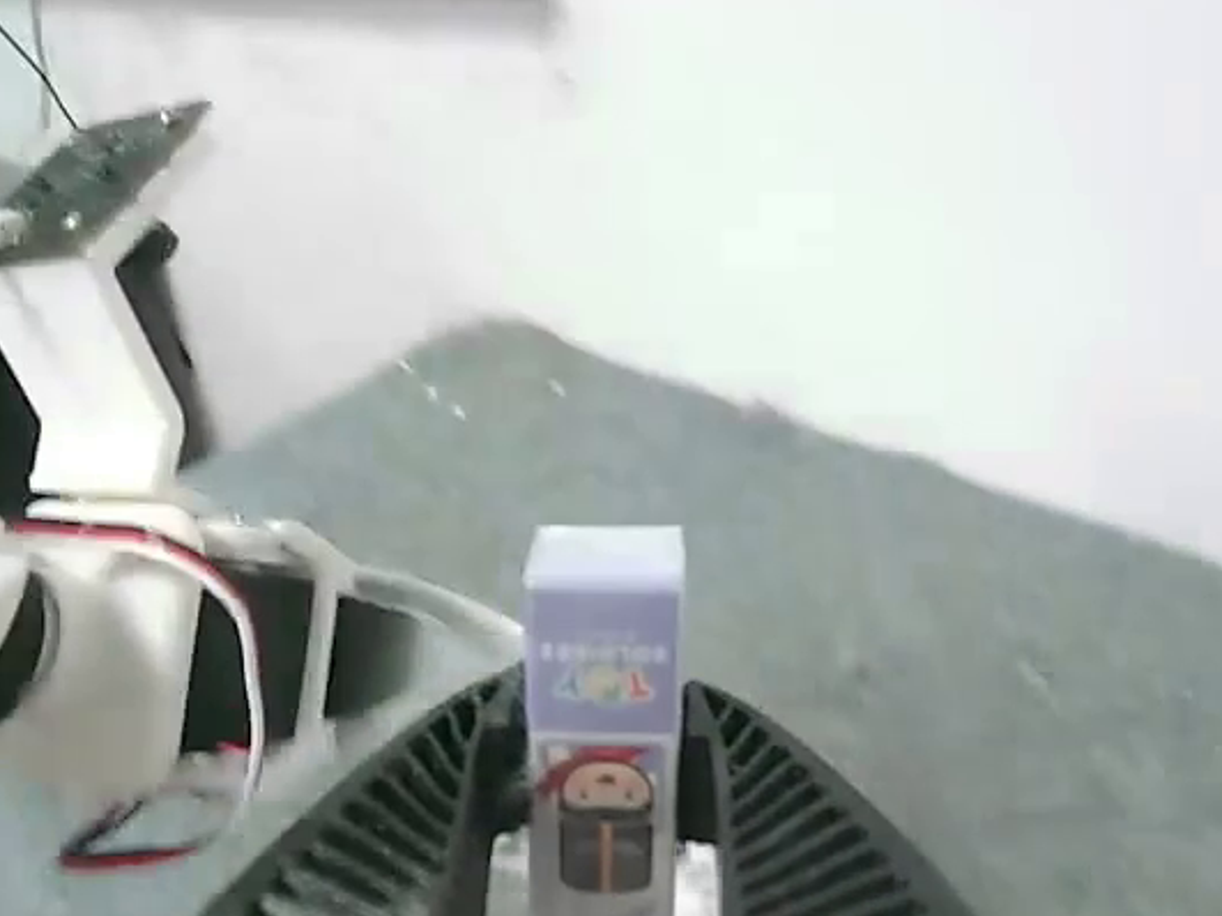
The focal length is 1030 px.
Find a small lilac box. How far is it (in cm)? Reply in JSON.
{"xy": [604, 627], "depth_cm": 11.2}
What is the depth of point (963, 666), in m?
0.440
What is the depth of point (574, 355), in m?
0.694
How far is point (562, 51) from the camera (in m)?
0.619
